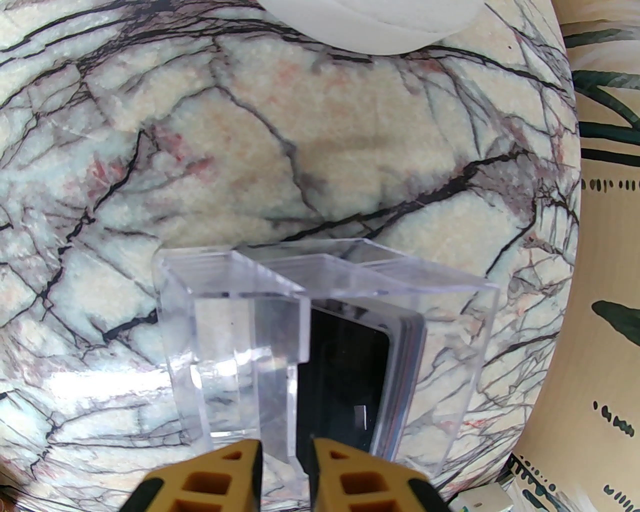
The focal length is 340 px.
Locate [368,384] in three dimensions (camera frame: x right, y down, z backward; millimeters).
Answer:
(25, 39, -97)

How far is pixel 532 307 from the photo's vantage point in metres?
0.20

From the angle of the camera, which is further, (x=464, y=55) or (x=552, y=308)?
(x=552, y=308)

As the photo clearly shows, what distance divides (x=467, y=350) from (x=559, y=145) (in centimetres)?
16.5

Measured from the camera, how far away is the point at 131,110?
0.11 meters

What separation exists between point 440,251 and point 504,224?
54mm

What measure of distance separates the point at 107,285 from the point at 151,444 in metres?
0.10

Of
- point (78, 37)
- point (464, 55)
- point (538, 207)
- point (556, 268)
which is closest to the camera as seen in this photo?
point (78, 37)

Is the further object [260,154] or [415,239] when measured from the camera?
[415,239]

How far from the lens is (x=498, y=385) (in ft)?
0.69

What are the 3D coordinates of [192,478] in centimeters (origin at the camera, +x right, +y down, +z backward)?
(-2.2, 5.0, -6.2)

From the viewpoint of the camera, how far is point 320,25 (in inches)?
4.25

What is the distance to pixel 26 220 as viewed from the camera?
11.2 cm

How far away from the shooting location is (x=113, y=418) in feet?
0.48

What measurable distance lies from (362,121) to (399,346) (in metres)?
0.10

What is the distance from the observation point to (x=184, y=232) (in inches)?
5.18

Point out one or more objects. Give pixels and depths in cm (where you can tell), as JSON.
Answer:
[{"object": "tabletop", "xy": [349, 175], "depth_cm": 14.1}, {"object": "clear case", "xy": [229, 324]}]

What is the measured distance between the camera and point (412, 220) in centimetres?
15.4
